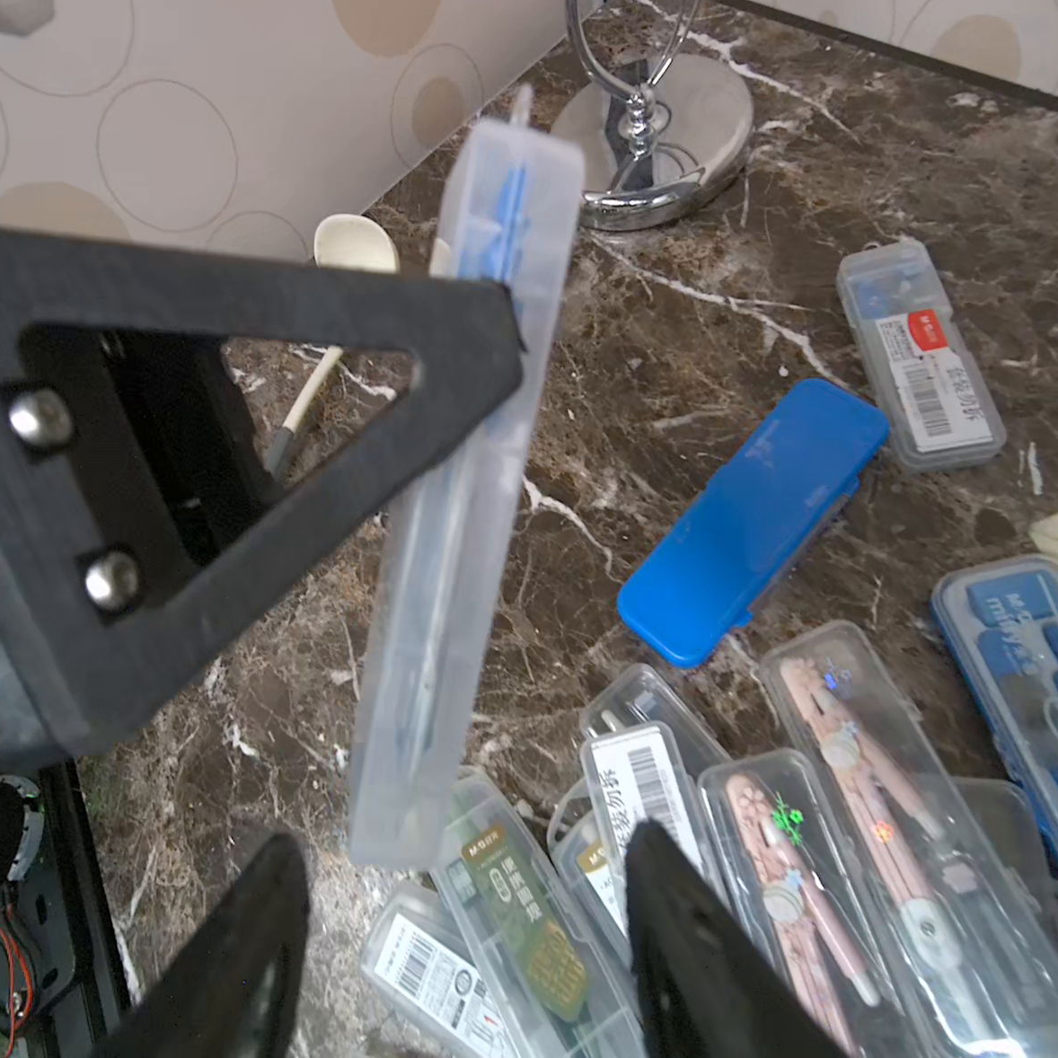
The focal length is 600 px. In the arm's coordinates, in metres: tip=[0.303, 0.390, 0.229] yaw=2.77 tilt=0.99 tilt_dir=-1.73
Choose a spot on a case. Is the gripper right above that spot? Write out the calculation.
Case: pixel (470, 504)
Spot straight below the gripper: (605, 862)
Offset right in the image ≈ 0.007 m (measured parallel to the ground, though from here the point appears left of the landing spot)
Offset up in the image ≈ 0.048 m
Image right, in the arm's axes = (cos(yaw), sin(yaw)) = (cos(2.77), sin(2.77)) = (-0.932, 0.363)
Image up, in the arm's axes = (-sin(yaw), cos(yaw)) = (-0.363, -0.932)
Move = offset right × image right + offset up × image up = 0.007 × (-0.932, 0.363) + 0.048 × (-0.363, -0.932) = (-0.024, -0.042) m
Target = tip + move = (0.303, 0.390) + (-0.024, -0.042) = (0.279, 0.348) m
Distance to move = √((-0.024)² + (-0.042)²) = 0.048 m
Lined up (within 0.02 m)? 0.048 ≥ 0.02, so no
